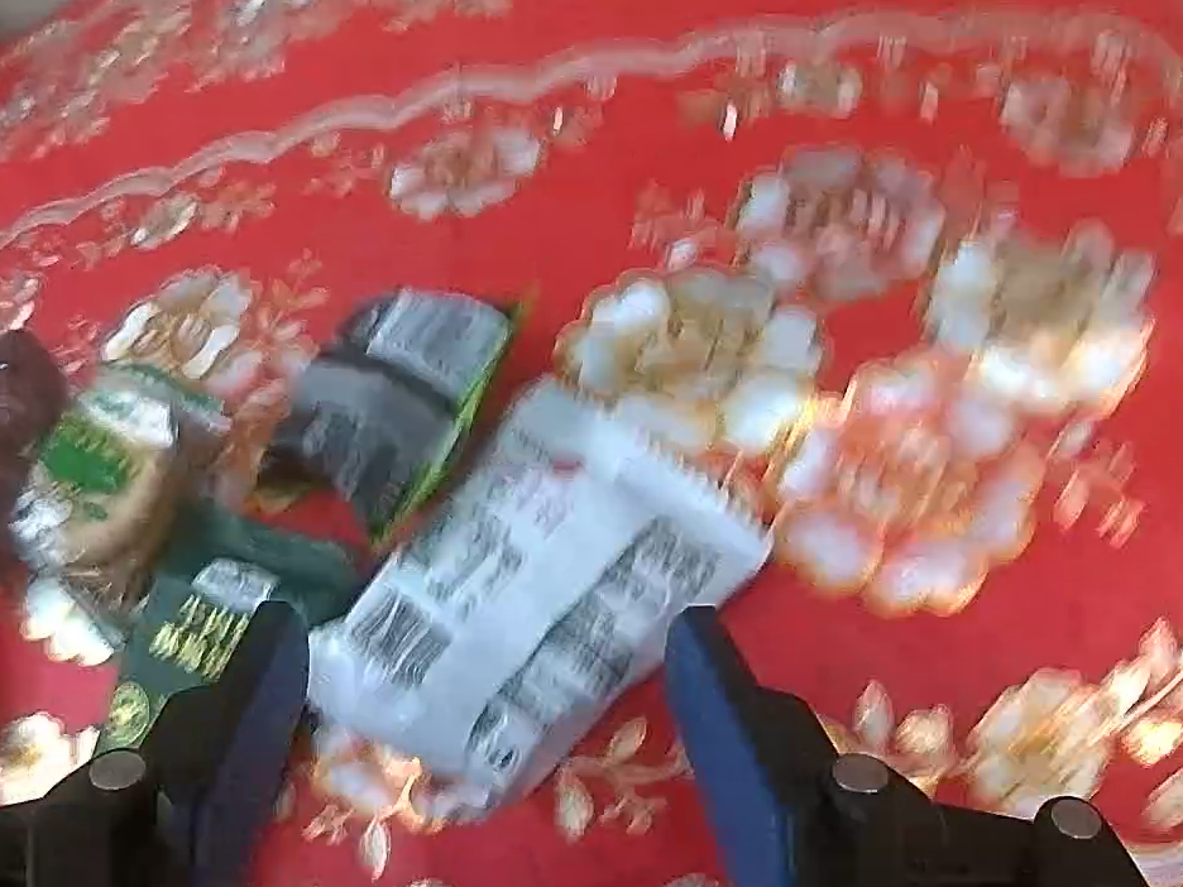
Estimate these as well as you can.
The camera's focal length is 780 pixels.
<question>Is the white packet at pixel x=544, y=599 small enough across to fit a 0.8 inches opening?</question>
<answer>No</answer>
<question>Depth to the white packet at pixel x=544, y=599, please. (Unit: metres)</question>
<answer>0.141</answer>
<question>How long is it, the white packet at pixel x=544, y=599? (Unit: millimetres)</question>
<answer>80</answer>
